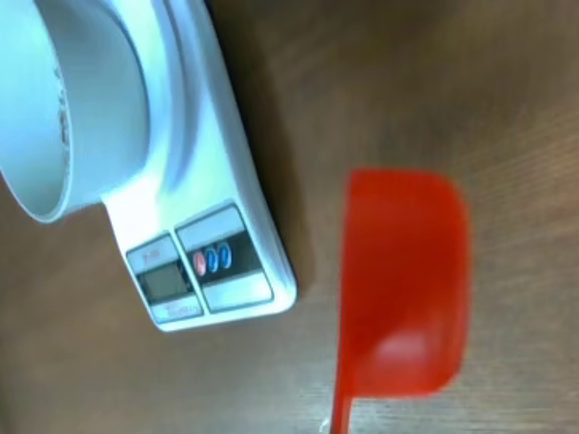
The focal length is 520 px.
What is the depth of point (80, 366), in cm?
55.0
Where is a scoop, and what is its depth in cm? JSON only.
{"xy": [405, 217], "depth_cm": 10.2}
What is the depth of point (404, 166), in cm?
22.0
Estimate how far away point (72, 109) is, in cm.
22.8
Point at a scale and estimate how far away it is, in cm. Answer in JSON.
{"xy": [203, 256], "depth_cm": 30.5}
